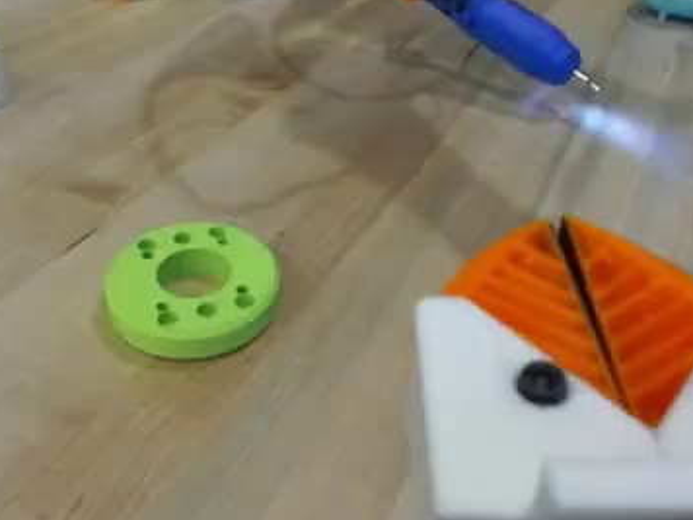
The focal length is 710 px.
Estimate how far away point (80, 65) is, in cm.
57.0
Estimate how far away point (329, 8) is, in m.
0.72
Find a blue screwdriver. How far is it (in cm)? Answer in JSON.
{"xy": [499, 22], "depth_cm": 54.4}
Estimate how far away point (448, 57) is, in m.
0.66
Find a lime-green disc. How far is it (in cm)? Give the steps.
Position in the image: (191, 283)
Endpoints: (106, 291), (277, 291)
Size in pixels = 277 - 106 = 171 px
Real size ≈ 8.5 cm
Distance = focal length * real size / size in pixels = 710 * 8.5 / 171 = 35.3 cm
